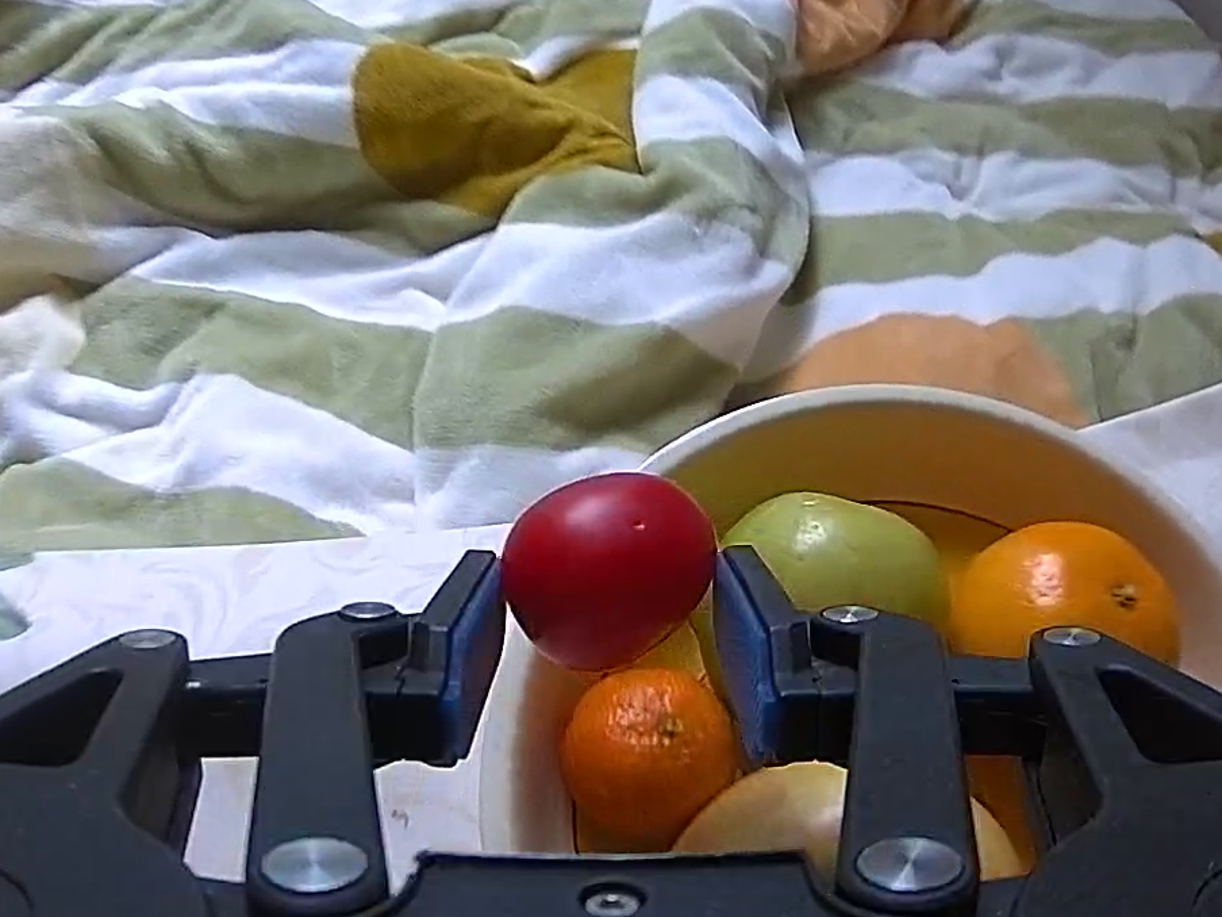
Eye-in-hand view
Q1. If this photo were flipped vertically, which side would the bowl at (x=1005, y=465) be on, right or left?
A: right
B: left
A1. A: right

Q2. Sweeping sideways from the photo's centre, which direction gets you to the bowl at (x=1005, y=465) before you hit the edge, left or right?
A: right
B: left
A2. A: right

